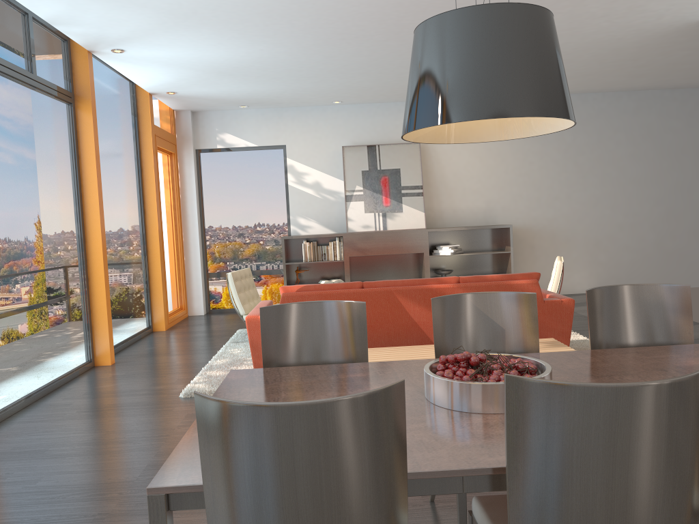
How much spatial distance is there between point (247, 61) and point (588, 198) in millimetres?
5823

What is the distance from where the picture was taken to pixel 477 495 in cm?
288

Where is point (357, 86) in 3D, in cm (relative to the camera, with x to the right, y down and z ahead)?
(11, -230, 816)

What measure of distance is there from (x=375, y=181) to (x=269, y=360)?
22.2 ft

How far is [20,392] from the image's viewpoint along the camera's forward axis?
188 inches

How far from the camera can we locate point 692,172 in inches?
377

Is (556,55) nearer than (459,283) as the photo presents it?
Yes

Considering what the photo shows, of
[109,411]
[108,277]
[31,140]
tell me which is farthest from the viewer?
[108,277]

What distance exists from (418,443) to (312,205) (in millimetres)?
7968

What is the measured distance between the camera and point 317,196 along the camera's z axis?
373 inches

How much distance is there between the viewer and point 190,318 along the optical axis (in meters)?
9.13

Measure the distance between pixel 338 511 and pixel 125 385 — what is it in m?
4.48

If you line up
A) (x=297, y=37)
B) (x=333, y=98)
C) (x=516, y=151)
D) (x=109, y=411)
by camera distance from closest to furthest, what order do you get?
(x=109, y=411) < (x=297, y=37) < (x=333, y=98) < (x=516, y=151)

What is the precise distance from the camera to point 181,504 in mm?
1485

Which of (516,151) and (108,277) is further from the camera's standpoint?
(516,151)

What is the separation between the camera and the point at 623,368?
2.33m

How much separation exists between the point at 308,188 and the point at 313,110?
1206mm

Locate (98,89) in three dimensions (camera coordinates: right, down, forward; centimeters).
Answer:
(-278, -186, 671)

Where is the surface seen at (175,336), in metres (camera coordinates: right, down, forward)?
(-2.21, 1.00, 7.66)

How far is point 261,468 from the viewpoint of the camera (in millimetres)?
1260

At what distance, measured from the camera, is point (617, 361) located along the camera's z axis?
7.99 feet

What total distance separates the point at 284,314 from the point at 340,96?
653cm

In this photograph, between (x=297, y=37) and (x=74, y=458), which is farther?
(x=297, y=37)
